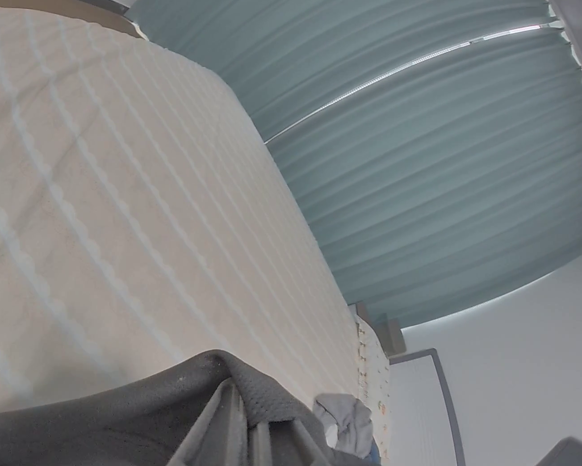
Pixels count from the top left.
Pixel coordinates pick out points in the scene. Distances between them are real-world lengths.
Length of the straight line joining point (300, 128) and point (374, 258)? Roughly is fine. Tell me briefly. Just about 1.0 meters.
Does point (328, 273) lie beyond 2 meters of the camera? no
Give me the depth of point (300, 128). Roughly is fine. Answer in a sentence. It's roughly 1.4 meters from the lens.
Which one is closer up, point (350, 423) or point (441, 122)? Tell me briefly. Point (350, 423), it seems.
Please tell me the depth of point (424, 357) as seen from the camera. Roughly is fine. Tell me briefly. Depth: 1.3 meters.
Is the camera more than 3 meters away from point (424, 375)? no
